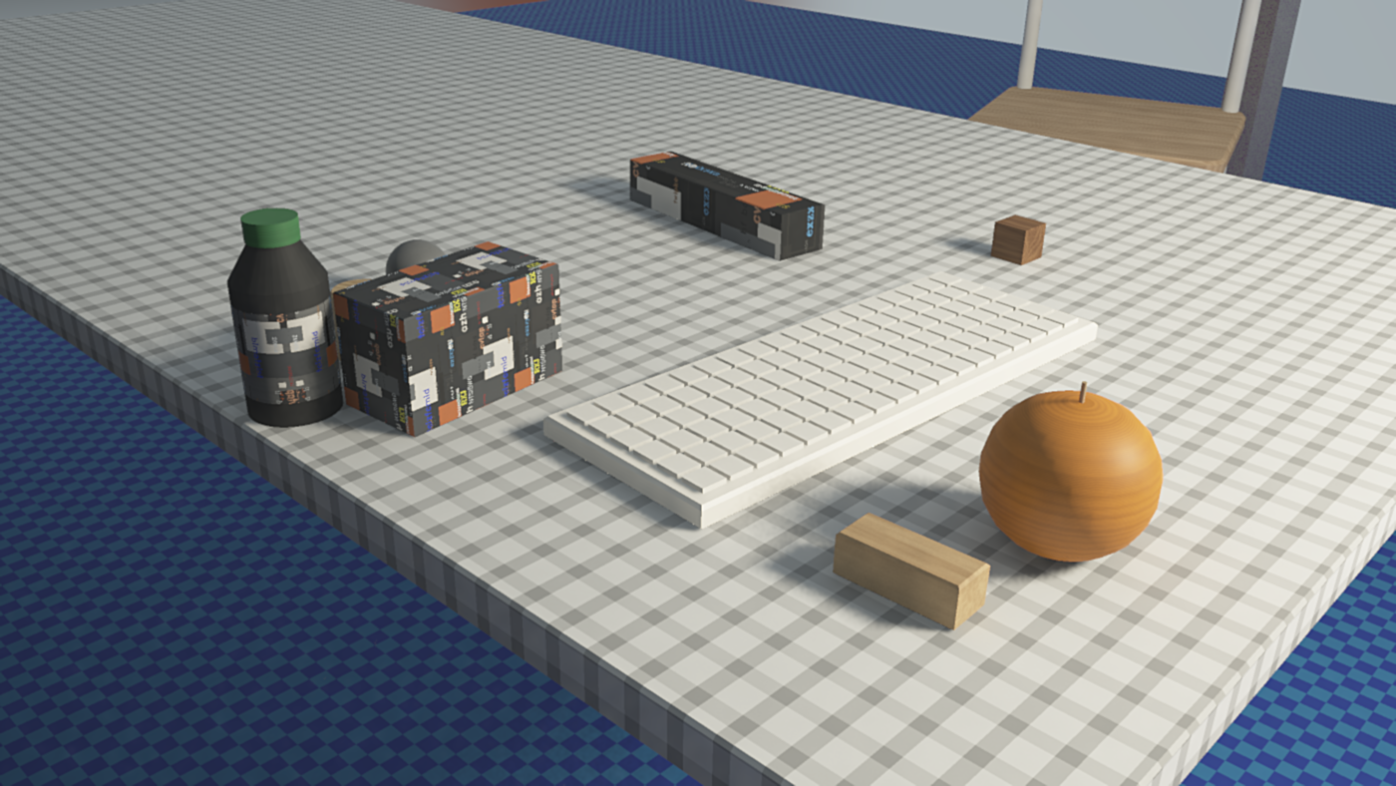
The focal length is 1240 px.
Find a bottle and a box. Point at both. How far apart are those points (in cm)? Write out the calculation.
Bottle: at (283, 324), depth ≈ 67.7 cm
Box: at (728, 204), depth ≈ 99.1 cm
Offset across the image ≈ 27.4 cm
Depth offset = 99.1 - 67.7 = 31.4 cm
Distance = sqrt(offset across the image^2 + depth offset^2) = sqrt(27.4^2 + 31.4^2) = 41.7 cm
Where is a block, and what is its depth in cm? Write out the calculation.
Position in the image: (911, 570)
Edge pixels: (835, 538), (984, 603)
Size in pixels = sqrt((984 - 835)^2 + (603 - 538)^2) = 163 px
Physical size ≈ 7.2 cm
Distance = focal length * physical size / size in pixels = 1240 * 7.2 / 163 = 54.8 cm
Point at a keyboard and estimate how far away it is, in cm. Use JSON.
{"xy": [812, 394], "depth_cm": 71.6}
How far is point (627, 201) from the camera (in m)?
1.092
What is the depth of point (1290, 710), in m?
1.488
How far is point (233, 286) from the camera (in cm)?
67.4
